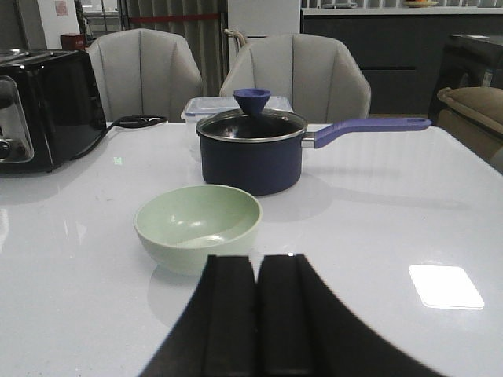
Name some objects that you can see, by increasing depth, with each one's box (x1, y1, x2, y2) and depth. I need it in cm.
- white square: [409, 265, 484, 309]; 40.7 cm
- light green bowl: [134, 185, 262, 275]; 49.4 cm
- dark blue saucepan: [196, 109, 431, 196]; 54.6 cm
- black toaster: [0, 49, 106, 174]; 63.9 cm
- clear plastic container: [181, 96, 292, 161]; 73.8 cm
- brown cushion: [437, 87, 503, 135]; 126.1 cm
- beige chair: [220, 34, 371, 123]; 126.5 cm
- beige chair: [437, 87, 503, 174]; 128.7 cm
- beige chair: [88, 29, 202, 122]; 142.0 cm

